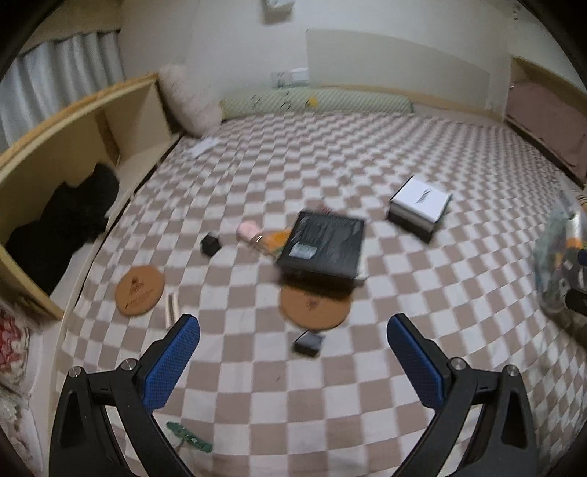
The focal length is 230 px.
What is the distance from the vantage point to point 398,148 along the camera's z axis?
1.876ft

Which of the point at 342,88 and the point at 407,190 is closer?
the point at 407,190

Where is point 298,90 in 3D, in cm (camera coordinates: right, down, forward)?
(2.8, -69.2, 79.0)

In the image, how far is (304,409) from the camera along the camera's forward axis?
0.197 m

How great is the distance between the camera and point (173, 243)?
36.4 cm

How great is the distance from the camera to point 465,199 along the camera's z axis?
40.4cm

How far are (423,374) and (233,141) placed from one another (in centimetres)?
74.7

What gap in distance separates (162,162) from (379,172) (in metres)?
0.652

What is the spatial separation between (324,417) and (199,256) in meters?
0.293

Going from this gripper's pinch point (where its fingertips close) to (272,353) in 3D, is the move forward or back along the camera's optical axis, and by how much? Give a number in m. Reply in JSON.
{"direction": "forward", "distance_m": 0.115}

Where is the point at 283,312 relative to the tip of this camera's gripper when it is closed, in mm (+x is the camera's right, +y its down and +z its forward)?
(-10, 42, 152)

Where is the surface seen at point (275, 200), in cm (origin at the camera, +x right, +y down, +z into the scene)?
(-3.1, -10.1, 43.5)

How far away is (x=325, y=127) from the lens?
699 mm

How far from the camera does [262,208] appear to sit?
41.9 cm

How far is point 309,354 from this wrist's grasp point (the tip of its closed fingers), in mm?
143

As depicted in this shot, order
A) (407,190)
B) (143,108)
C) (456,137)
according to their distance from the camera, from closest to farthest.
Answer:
(407,190)
(143,108)
(456,137)

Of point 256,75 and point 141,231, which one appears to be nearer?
point 141,231

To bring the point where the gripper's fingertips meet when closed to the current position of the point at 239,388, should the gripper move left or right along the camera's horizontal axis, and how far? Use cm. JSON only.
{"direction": "left", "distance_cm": 5.8}

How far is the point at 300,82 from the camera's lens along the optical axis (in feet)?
2.681

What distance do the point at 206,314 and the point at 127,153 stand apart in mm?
799

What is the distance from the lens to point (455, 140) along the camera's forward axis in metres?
0.628

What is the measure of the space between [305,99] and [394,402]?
1.003 meters

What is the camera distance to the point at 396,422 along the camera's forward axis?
17.4 centimetres

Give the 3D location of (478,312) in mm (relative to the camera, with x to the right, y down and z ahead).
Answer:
(277, 89, 240)

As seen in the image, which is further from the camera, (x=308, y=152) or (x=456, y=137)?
(x=456, y=137)

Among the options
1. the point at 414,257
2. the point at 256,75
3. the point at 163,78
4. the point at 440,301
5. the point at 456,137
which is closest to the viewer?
the point at 440,301

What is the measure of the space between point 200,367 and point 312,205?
33.4 cm
